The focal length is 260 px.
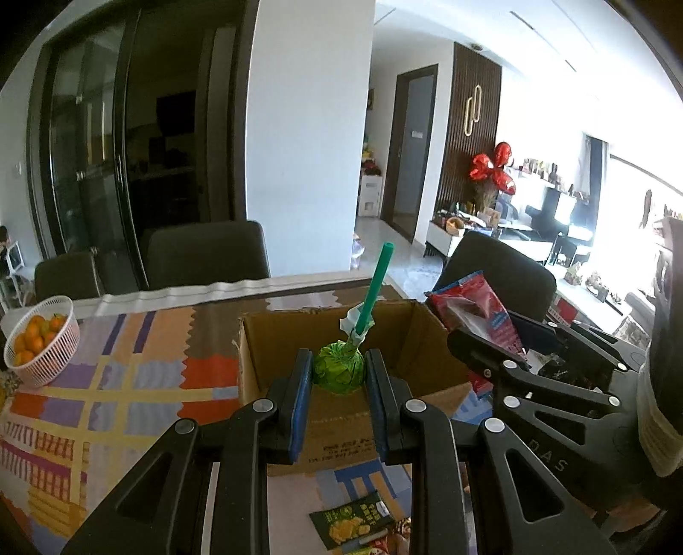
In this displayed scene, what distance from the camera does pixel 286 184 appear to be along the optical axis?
1234mm

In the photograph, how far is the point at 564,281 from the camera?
1.588 metres

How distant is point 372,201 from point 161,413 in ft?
11.730

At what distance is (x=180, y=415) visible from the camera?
0.307m

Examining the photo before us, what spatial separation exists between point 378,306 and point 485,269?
56.3 centimetres

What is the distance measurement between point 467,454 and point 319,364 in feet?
0.249

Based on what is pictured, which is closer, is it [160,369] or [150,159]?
[160,369]

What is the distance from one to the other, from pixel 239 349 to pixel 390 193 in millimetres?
3564

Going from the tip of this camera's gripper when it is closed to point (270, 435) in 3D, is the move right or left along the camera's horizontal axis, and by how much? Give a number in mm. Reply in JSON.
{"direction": "left", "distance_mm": 19}

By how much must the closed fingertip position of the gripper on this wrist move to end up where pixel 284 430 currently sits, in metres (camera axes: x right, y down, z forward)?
(-0.015, 0.006, -0.062)

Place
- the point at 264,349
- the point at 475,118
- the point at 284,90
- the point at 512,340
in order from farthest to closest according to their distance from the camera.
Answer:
the point at 475,118 > the point at 284,90 > the point at 264,349 > the point at 512,340

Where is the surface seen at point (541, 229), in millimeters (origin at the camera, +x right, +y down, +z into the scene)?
(2821, -842, 2763)

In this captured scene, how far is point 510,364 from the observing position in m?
0.102

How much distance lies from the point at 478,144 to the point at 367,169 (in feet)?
5.548

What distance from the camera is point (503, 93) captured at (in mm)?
1742

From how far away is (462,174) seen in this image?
2226 millimetres

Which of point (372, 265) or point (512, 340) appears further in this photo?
point (372, 265)

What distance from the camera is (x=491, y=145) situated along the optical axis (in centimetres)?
207.0

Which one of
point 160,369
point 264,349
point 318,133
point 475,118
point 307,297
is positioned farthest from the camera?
point 475,118

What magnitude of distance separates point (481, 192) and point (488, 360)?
2.753 meters

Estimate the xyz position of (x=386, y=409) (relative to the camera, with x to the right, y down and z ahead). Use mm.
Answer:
(15, 37, 76)

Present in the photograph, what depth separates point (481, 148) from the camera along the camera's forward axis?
6.821 ft

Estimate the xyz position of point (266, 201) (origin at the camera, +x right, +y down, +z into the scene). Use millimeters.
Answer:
(-365, -455, 1250)

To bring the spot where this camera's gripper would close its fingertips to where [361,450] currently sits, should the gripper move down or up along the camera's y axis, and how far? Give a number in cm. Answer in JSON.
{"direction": "down", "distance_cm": 14.4}

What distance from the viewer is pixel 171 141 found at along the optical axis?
7.958 feet

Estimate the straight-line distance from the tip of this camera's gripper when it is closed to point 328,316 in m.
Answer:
0.185

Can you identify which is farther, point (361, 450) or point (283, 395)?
point (361, 450)
